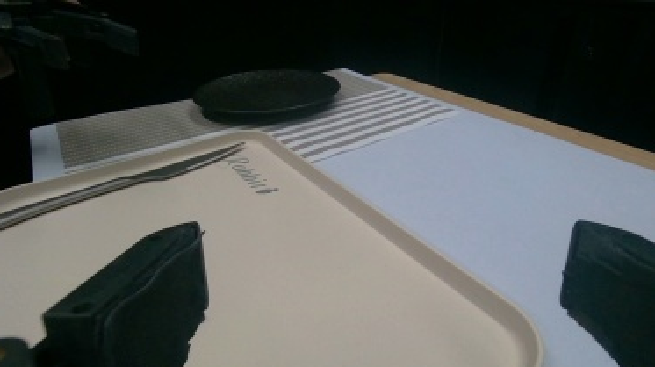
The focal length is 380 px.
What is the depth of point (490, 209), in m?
0.31
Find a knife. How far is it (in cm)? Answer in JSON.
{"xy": [109, 188], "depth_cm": 34.9}
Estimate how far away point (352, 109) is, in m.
0.52
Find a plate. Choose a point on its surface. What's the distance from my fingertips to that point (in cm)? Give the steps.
Where the fingertips would meet: pixel (378, 239), depth ≈ 11.2 cm
Plate: pixel (267, 93), depth ≈ 54.3 cm
Ahead = object depth − fingertip depth = 54.3 − 11.2 = 43.1 cm
Right of the fingertips ≈ -12.3 cm
Down from the fingertips ≈ -17.6 cm
Straight-line distance = √(ahead² + right² + down²) = √(43.1² + (-12.3)² + (-17.6)²) = 48.2 cm
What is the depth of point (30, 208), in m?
0.32
